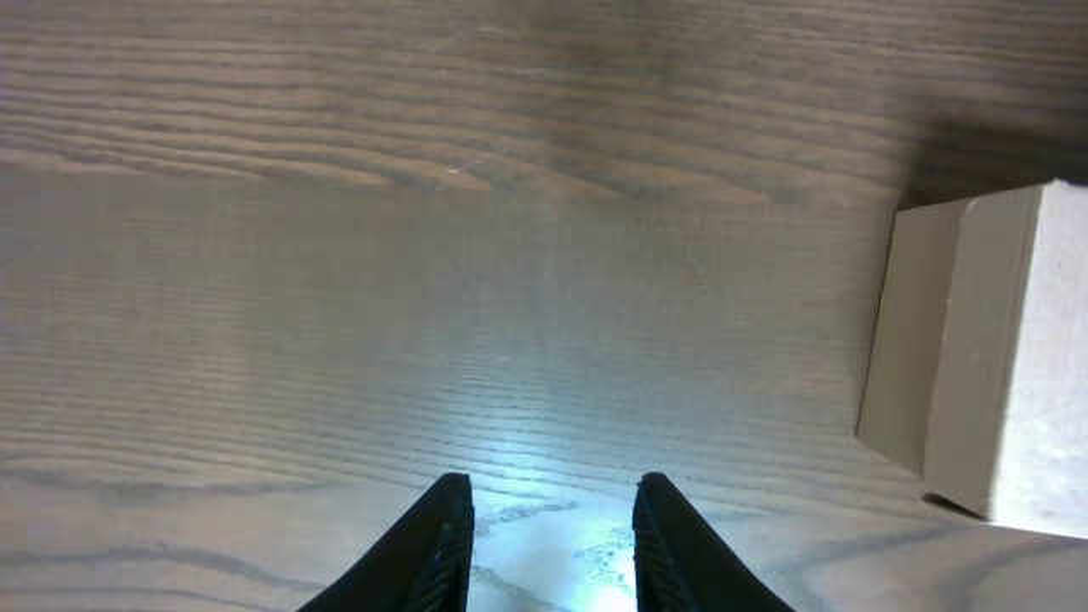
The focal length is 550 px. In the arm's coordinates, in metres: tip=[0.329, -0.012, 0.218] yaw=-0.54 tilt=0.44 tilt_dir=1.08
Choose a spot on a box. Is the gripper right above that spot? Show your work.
Box: pixel (976, 385)
Going straight down, the gripper lands at: (556, 358)
Error right in the image ≈ 0.178 m
Error up in the image ≈ 0.001 m
Image right, in the arm's axes = (cos(yaw), sin(yaw)) = (cos(-0.54), sin(-0.54)) = (0.858, -0.514)
Image up, in the arm's axes = (-sin(yaw), cos(yaw)) = (0.514, 0.858)
Move = error right · image right + error up · image up = 0.178 · (0.858, -0.514) + 0.001 · (0.514, 0.858) = (0.153, -0.091) m
Goal = tip + move = (0.329, -0.012) + (0.153, -0.091) = (0.482, -0.103) m
Length of the move = √(0.153² + (-0.091)²) = 0.178 m
Lined up (within 0.02 m)? 0.178 ≥ 0.02, so no
